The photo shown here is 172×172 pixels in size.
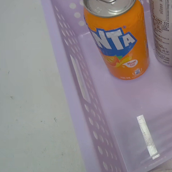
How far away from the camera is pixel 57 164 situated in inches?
10.63

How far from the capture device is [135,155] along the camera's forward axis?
0.238 meters

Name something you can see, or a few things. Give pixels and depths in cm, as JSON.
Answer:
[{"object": "lavender basket", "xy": [95, 138], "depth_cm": 19.3}]

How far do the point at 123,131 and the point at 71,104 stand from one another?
90 millimetres

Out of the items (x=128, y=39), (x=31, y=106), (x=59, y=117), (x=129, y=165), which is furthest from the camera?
(x=31, y=106)

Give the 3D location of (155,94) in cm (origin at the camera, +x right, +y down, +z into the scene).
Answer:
(9.8, 1.2, 26.2)

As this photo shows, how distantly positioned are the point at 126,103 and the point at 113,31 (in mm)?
109

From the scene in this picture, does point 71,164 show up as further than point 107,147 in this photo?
Yes

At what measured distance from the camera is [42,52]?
0.361 meters

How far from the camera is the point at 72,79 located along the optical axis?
21.8 cm

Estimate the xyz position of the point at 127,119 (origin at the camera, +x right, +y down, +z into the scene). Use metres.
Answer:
(0.056, 0.044, 0.262)

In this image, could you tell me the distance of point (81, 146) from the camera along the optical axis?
185mm

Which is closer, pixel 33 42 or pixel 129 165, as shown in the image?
pixel 129 165

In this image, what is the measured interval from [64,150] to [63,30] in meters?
0.145

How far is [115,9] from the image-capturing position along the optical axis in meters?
0.195

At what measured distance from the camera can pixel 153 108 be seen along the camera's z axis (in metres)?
0.254

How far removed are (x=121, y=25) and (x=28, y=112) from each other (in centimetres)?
18.7

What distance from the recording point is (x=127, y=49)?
22.1cm
